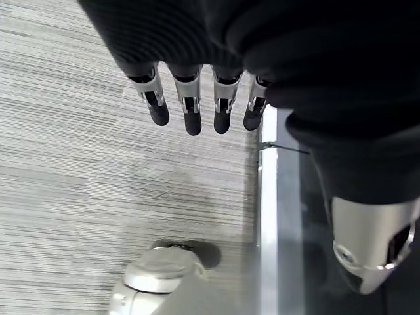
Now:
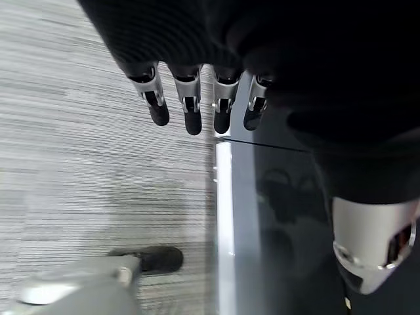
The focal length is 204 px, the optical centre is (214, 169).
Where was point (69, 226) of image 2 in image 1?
[123, 213]
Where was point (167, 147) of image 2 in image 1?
[209, 147]
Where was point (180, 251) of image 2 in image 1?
[218, 248]
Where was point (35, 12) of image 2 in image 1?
hidden
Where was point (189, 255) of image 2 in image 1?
[227, 253]
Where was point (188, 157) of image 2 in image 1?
[229, 158]
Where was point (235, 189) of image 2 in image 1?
[280, 195]
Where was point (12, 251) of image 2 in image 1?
[73, 232]
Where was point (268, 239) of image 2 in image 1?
[309, 247]
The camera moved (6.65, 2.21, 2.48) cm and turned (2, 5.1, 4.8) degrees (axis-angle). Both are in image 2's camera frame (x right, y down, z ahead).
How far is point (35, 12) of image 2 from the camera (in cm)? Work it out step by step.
Same point in image 1: hidden, so can't triangulate
Estimated depth ≈ 60.7 cm
